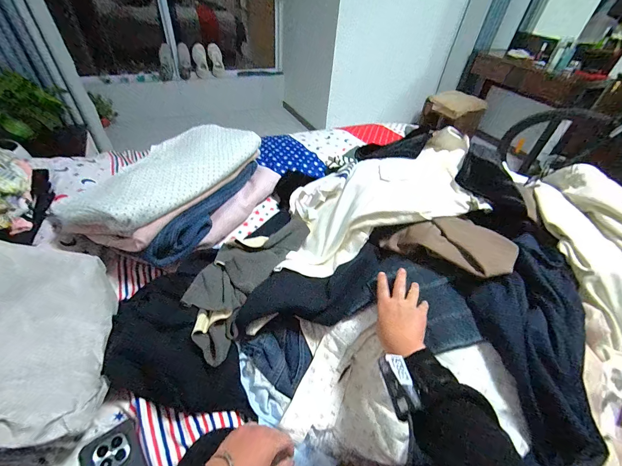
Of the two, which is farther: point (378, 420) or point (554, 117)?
point (554, 117)

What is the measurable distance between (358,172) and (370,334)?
1.421ft

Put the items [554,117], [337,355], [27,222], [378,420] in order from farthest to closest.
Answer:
[554,117], [27,222], [337,355], [378,420]

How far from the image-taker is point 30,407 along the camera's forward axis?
15.10 inches

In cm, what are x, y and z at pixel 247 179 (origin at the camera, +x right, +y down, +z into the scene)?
(-20.4, -17.3, 91.5)

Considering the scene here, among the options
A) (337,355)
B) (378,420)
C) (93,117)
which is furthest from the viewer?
(93,117)

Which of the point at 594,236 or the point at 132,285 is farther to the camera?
the point at 132,285

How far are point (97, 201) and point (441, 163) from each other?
0.792 meters

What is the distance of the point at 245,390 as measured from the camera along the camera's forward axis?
532 millimetres

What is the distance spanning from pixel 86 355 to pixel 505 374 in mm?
689

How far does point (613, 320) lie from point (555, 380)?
222 mm

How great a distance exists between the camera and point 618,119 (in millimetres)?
1558

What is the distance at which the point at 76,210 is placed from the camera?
0.627 meters

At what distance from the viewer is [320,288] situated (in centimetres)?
59.1

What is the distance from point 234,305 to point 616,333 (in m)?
0.697

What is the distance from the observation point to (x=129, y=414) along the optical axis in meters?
0.509

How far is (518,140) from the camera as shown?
212.5 centimetres

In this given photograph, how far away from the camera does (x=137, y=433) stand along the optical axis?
490 millimetres

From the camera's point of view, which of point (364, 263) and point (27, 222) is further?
point (27, 222)

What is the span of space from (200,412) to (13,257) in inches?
16.81

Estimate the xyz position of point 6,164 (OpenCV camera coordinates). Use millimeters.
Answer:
(-699, -156, 650)

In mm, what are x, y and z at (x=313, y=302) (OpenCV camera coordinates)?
(6, 139, 565)

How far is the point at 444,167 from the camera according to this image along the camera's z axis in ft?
2.203
